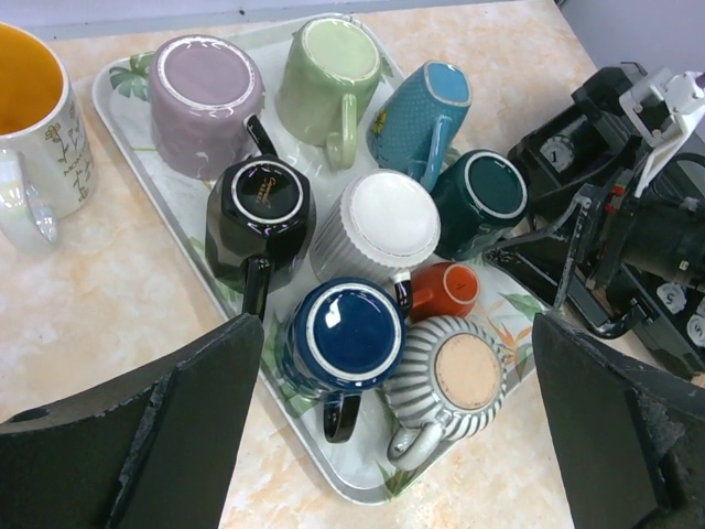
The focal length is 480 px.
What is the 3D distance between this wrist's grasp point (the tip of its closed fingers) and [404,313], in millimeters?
238

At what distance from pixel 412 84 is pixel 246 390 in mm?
370

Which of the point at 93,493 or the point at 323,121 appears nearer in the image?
the point at 93,493

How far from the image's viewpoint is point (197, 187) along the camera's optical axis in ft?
1.43

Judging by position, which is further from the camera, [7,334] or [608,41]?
[608,41]

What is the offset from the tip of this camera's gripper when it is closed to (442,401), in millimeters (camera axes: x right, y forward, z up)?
(54, 205, -84)

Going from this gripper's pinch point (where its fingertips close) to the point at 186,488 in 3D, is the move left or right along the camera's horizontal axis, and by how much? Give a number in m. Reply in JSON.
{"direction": "left", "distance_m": 0.048}

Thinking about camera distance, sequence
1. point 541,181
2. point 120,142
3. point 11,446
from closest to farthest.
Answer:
point 11,446, point 120,142, point 541,181

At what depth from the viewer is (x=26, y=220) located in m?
0.30

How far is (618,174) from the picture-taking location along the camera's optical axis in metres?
0.31

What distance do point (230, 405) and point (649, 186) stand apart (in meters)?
0.32

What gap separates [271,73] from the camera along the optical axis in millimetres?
503

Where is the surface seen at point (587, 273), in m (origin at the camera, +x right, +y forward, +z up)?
(0.185, 0.357, -0.007)

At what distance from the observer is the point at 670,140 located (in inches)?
11.35

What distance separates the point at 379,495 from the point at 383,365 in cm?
12.5

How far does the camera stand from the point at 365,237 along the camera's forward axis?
1.162 feet

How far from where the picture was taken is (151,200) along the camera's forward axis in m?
0.42

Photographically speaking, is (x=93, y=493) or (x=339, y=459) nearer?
(x=93, y=493)

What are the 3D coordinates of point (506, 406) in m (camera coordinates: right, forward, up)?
(0.152, 0.458, -0.140)

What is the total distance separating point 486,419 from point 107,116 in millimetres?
406

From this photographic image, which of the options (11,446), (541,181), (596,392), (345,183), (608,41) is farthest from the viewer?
(608,41)

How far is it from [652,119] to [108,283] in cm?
40.9

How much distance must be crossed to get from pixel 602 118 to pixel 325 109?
268 mm

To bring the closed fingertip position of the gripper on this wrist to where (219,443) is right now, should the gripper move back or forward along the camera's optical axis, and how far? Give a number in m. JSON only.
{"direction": "back", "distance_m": 0.031}

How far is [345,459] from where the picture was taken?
1.290ft

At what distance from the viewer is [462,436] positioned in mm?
363

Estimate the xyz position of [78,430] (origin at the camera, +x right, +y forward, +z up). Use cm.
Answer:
(-3.7, 6.8, -2.3)
